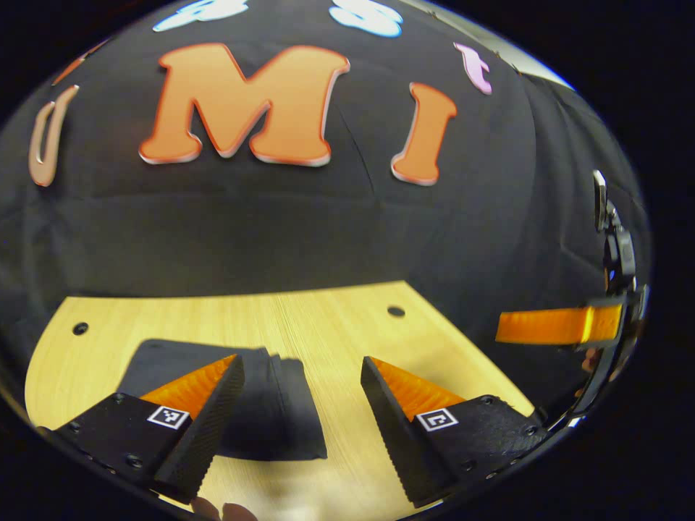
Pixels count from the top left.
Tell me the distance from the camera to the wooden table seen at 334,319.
23.1 inches
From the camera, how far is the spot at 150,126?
9.5 inches
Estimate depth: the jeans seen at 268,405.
11.6 inches
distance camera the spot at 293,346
18.2 inches
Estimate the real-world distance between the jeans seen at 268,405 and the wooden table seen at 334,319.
12.6 inches
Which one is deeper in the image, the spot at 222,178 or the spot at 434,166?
The spot at 434,166
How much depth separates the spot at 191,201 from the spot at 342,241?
8.6 inches
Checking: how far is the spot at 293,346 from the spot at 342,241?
12.5 inches
